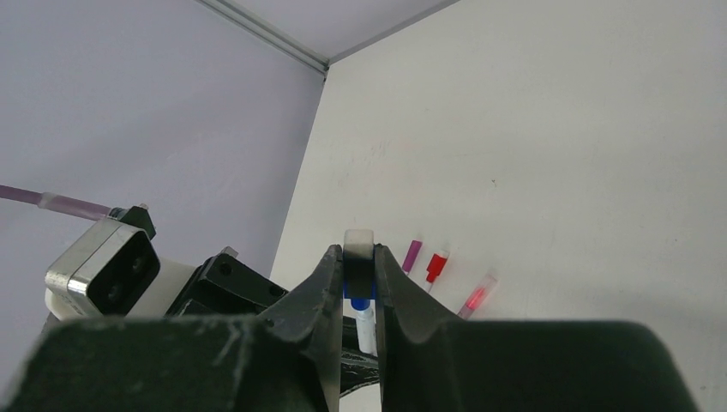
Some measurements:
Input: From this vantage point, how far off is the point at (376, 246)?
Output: Depth: 139 millimeters.
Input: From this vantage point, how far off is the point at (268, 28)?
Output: Depth: 805 millimeters.
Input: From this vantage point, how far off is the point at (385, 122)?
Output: Depth: 614 millimeters.
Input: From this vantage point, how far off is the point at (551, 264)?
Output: Depth: 345 millimeters.
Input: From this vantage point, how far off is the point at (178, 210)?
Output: Depth: 740 millimeters.
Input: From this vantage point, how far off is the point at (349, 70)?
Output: Depth: 766 millimeters.
